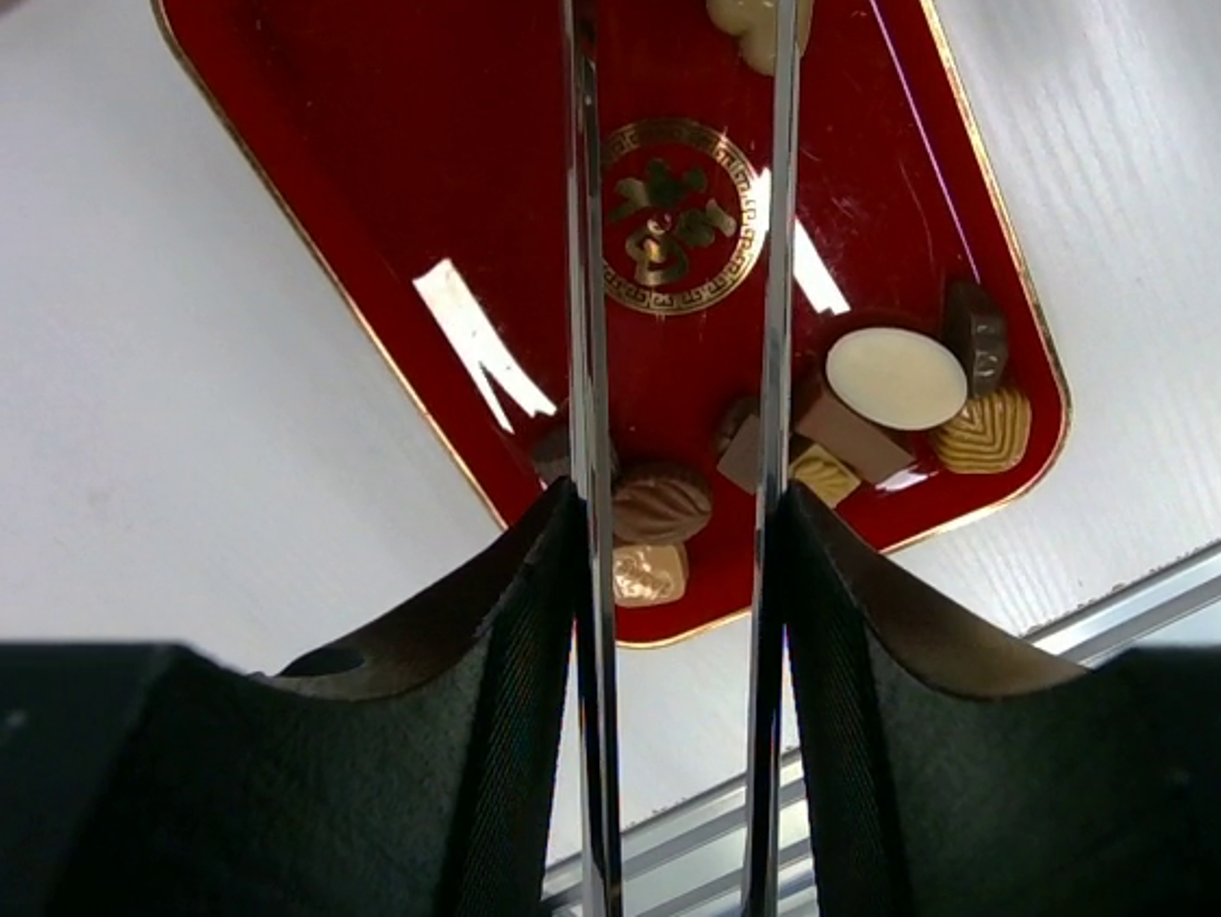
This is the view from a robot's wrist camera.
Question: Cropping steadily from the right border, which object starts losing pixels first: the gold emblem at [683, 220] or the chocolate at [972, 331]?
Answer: The chocolate.

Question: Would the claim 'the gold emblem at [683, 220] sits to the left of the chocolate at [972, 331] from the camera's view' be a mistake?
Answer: No.

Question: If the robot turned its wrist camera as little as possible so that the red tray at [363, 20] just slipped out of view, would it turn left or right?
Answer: Right.

